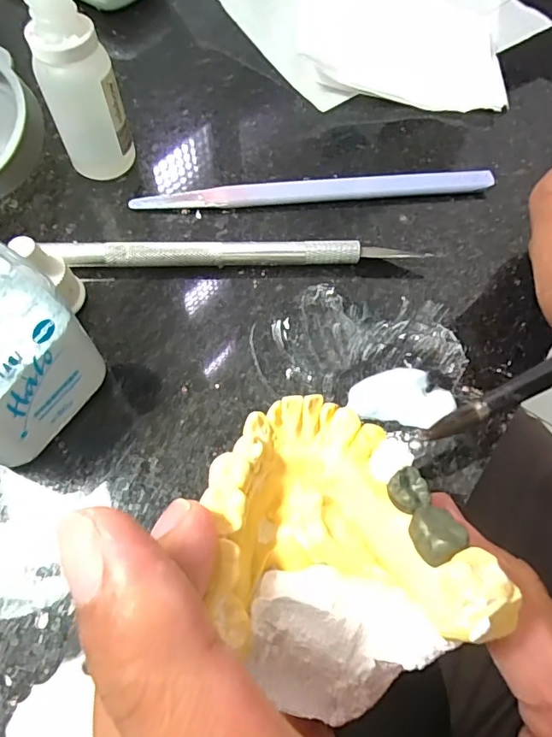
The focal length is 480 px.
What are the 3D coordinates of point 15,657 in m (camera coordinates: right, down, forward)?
(-0.064, 0.071, 0.117)

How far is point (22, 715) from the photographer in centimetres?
11.1

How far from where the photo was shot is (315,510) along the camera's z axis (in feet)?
0.364

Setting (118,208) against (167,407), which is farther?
(118,208)

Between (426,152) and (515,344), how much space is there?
0.304ft

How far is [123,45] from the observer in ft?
0.742

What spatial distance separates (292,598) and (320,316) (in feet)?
0.305

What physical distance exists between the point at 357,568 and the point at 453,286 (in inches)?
4.27

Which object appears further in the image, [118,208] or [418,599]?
[118,208]

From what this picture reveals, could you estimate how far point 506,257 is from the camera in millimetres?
176

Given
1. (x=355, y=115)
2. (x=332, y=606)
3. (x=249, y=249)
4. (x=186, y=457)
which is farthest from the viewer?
(x=355, y=115)

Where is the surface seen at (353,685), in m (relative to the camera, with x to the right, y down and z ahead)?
(0.016, 0.065, 0.098)

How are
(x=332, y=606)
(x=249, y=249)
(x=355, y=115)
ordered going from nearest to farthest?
(x=332, y=606) → (x=249, y=249) → (x=355, y=115)

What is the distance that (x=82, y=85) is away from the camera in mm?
155

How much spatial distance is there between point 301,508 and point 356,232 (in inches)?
4.34

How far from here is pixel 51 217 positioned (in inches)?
7.01

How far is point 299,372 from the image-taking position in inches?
6.04

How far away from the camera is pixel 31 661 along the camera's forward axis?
0.116 metres

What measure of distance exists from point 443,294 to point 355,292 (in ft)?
0.102

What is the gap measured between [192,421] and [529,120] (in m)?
0.197

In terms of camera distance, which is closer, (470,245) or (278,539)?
(278,539)

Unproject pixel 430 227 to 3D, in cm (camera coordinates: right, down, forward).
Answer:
(5.9, -5.4, 18.2)

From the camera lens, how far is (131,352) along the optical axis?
0.155 meters
